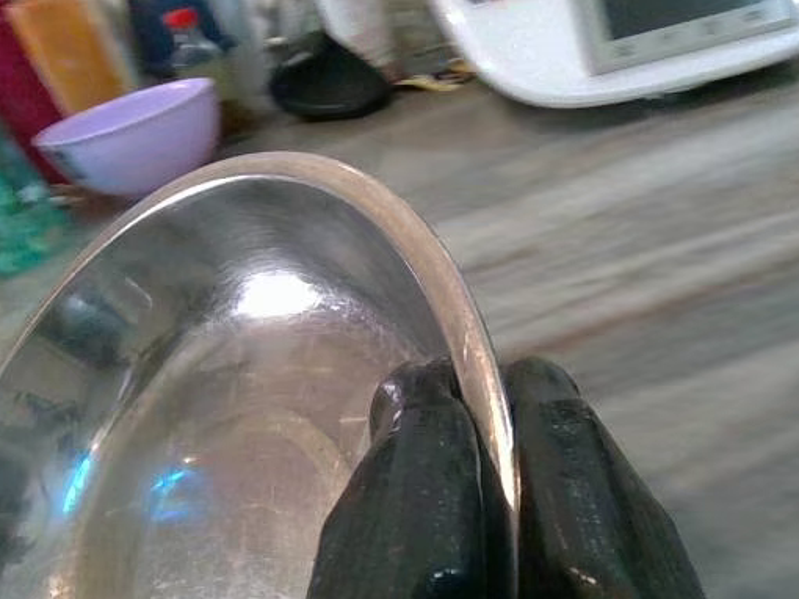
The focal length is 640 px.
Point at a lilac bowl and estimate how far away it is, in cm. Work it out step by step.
Position in the image: (122, 148)
Edge pixels: (62, 171), (218, 113)
Apparent span = √((218 - 62)² + (171 - 113)²) = 166 px
True span ≈ 12.3 cm
Depth = focal length · true span / apparent span = 640 · 12.3 / 166 = 47.4 cm
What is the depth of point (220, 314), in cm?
16.2
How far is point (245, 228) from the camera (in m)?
0.143
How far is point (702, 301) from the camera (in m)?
0.215
